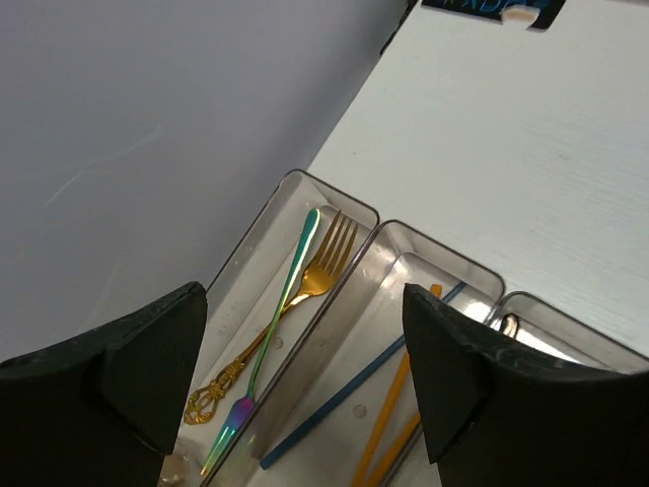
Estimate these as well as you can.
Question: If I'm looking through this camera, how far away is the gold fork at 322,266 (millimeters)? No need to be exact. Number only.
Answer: 301

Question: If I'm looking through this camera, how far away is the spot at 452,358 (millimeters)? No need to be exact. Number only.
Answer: 92

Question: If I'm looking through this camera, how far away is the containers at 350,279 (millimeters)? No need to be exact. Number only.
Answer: 239

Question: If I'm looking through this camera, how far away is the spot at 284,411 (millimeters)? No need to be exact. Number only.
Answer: 279

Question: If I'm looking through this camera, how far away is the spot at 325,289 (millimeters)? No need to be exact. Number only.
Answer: 297

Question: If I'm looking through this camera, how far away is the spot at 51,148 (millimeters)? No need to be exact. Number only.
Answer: 216

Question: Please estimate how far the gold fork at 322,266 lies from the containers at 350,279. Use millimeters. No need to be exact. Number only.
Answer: 64

